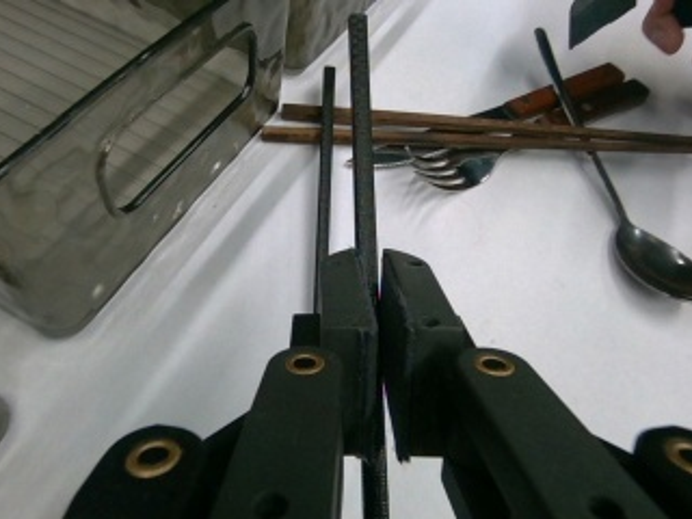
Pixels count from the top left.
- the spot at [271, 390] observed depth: 6.5 centimeters
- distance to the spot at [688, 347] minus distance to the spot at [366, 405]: 12.7 centimeters
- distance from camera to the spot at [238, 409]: 15.4 centimeters
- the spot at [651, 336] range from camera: 20.5 centimeters
